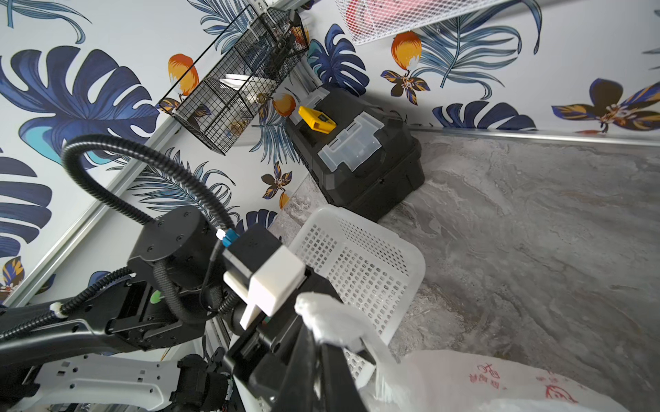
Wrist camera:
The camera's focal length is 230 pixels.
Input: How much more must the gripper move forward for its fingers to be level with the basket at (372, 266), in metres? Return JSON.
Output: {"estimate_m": 0.318}
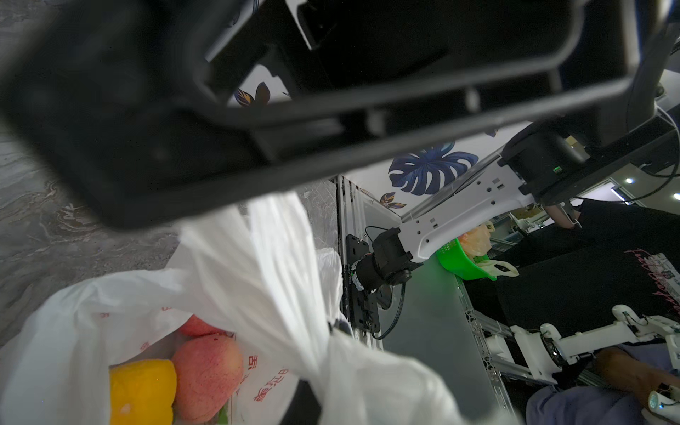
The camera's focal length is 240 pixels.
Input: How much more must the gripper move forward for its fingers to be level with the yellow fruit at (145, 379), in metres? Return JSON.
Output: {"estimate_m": 0.050}
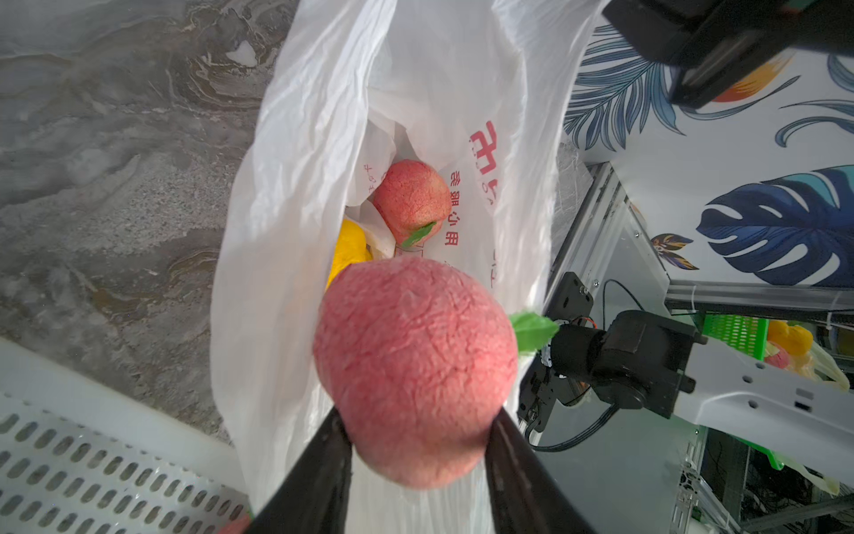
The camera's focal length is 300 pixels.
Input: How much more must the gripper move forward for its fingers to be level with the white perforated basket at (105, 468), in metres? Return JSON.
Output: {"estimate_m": 0.050}
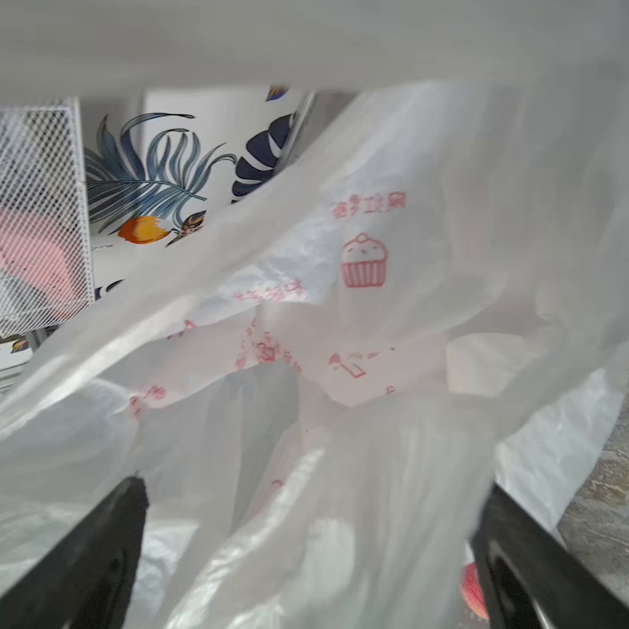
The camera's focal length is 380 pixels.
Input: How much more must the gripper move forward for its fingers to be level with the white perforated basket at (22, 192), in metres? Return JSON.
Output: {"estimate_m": 0.274}
